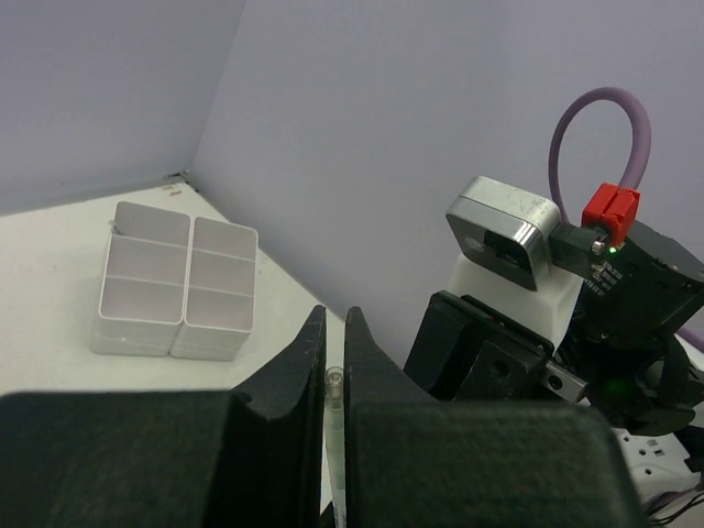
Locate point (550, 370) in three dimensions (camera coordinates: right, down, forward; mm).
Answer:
(81, 44, 181)

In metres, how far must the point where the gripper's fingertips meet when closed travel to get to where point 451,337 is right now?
0.067

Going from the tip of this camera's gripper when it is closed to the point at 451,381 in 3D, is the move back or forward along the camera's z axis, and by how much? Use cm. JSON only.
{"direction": "forward", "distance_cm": 4.9}

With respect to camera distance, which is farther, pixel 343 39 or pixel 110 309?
pixel 343 39

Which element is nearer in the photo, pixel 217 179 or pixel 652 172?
pixel 652 172

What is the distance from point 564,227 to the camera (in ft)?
0.546

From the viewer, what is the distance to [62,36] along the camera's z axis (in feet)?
1.815

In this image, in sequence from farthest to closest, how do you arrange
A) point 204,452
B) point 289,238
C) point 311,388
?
point 289,238 > point 311,388 > point 204,452

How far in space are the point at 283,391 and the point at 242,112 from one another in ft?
2.798

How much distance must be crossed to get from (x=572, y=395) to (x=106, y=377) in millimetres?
525

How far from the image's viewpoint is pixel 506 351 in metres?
0.176

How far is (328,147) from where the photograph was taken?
2.541 feet

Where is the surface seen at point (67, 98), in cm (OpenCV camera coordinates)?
(-42.2, -24.4, 61.3)

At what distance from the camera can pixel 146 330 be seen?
52.5cm

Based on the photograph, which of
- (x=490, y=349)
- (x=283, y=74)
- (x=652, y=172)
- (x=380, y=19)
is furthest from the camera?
(x=283, y=74)

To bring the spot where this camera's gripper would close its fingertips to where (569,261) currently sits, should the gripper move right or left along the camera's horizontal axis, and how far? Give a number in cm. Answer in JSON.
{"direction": "right", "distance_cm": 9.2}

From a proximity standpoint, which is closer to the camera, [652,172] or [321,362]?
[321,362]

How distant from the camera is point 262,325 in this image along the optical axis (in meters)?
0.703

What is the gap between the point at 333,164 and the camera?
2.558ft

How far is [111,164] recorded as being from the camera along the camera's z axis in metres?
0.759

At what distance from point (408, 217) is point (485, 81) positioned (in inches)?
9.51

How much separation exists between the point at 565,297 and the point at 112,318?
0.490 m

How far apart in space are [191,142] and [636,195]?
2.925 feet

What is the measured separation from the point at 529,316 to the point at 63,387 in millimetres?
517

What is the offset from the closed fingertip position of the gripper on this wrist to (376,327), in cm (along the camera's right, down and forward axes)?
(4.3, 9.3, 69.2)

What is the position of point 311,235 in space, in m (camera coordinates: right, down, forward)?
(-0.093, -0.062, 0.847)

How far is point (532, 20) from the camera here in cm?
57.6
